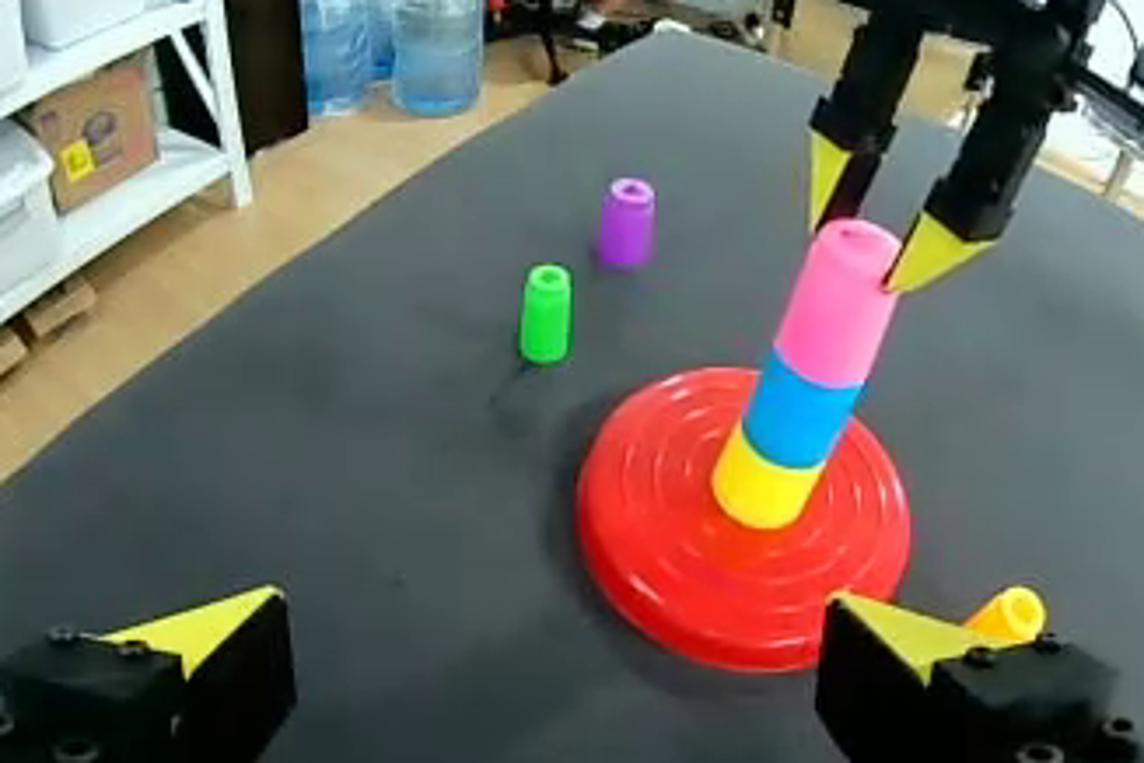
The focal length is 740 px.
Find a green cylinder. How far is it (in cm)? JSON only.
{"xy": [544, 320], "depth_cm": 41.5}
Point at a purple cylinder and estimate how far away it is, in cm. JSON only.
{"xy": [631, 204], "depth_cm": 47.6}
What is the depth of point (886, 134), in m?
0.24
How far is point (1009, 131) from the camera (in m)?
0.18
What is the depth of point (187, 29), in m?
1.52
